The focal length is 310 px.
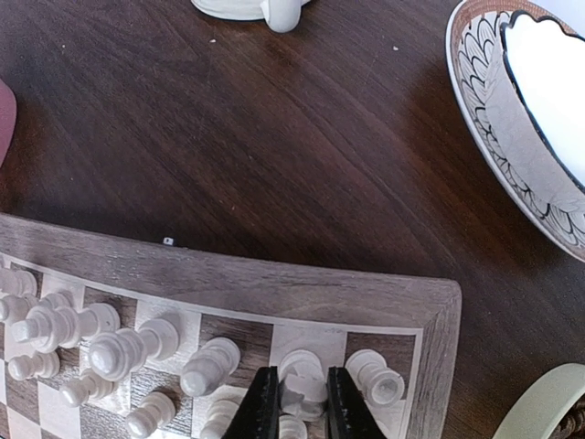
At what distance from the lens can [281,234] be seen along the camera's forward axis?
15.5 centimetres

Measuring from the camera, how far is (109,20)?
189mm

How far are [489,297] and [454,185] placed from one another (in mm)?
68

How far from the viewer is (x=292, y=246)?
15.3 centimetres

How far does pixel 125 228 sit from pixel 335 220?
0.373ft

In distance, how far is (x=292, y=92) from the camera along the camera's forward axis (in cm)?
17.3

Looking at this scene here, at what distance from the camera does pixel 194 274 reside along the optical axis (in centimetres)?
12.5

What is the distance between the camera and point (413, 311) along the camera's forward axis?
12.4 cm

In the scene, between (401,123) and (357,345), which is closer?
(357,345)

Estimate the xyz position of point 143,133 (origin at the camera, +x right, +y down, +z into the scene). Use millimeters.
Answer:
(-92, -50, 166)

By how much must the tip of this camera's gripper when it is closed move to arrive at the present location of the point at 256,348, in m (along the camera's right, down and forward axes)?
(-0.018, -0.001, 0.027)

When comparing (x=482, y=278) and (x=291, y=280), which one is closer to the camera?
(x=291, y=280)

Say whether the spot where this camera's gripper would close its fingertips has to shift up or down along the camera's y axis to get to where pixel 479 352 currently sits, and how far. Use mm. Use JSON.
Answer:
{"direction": "down", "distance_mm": 21}

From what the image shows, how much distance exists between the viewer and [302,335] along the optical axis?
0.12 meters

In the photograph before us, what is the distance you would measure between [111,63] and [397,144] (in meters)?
0.20

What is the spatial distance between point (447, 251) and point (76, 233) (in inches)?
7.61

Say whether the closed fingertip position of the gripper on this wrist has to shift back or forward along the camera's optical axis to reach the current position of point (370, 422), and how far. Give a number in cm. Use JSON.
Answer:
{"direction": "back", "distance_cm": 3.1}

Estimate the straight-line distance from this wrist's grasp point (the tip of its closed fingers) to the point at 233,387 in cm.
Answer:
4.0

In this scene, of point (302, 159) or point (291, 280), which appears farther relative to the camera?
point (302, 159)

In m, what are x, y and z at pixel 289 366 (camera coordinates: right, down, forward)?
(-0.003, 0.050, 0.096)

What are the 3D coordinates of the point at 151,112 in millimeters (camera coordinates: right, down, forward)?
(-89, -64, 169)

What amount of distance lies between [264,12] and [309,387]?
0.656 feet

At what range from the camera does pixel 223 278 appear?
0.12 m

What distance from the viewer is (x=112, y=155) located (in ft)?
0.53

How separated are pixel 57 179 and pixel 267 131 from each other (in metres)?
0.14
